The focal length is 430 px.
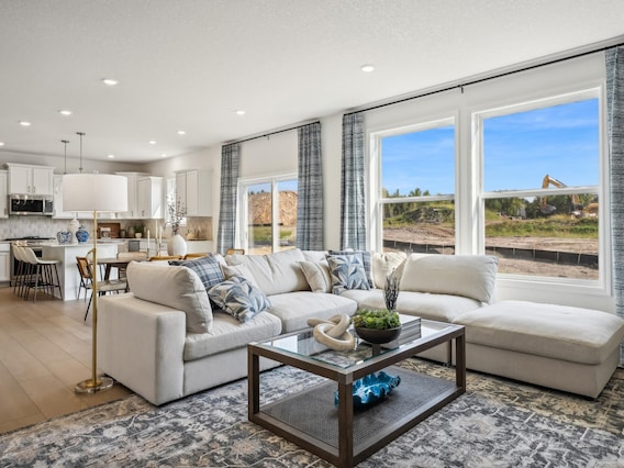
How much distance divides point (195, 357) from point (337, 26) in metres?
2.62

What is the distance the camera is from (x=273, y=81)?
455 cm

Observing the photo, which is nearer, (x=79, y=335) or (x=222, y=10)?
(x=222, y=10)

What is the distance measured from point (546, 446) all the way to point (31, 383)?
3.39 metres

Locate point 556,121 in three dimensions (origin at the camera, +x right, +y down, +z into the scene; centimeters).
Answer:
(234, -108, 405)

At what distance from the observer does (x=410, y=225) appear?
5.23 m

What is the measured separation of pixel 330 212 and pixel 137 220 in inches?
260

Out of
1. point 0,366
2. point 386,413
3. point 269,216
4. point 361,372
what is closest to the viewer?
point 361,372

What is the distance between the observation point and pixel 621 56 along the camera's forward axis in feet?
11.4

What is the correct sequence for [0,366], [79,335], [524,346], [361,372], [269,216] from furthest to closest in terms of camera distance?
[269,216], [79,335], [0,366], [524,346], [361,372]

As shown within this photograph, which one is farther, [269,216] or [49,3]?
[269,216]

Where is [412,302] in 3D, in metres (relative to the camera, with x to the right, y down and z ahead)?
(0.87, 0.60, 3.72)

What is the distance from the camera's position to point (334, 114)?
19.0 feet

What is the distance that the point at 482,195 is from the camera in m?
4.52

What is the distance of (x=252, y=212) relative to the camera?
24.9 ft

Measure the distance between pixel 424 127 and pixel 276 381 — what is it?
132 inches

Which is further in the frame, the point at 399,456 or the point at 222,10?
the point at 222,10

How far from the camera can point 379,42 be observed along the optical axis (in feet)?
11.7

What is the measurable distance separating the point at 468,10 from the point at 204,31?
198cm

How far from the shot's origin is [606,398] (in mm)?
2779

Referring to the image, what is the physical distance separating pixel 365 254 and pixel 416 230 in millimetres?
788

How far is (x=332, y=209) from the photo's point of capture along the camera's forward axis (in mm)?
5861

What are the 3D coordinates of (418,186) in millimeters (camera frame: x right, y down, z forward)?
(1274, -574, 5146)
